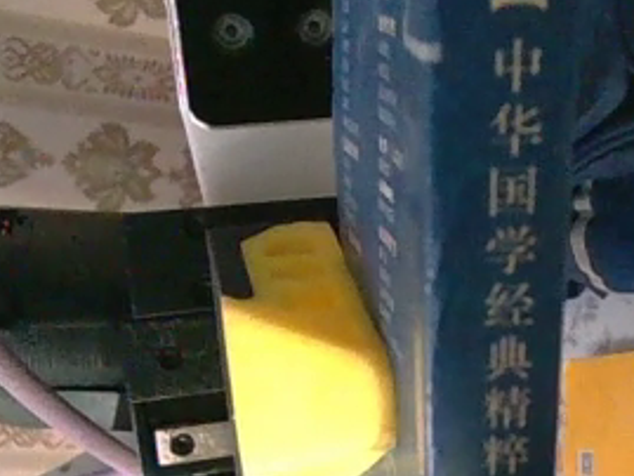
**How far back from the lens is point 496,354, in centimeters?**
Looks like 6.0 cm.

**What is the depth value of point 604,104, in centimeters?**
It's 37.2 cm away.

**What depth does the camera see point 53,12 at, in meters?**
0.754 m, roughly.

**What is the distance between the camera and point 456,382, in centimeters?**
6.0 cm from the camera.

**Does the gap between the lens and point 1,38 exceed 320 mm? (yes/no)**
yes

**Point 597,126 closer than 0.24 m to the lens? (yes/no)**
no

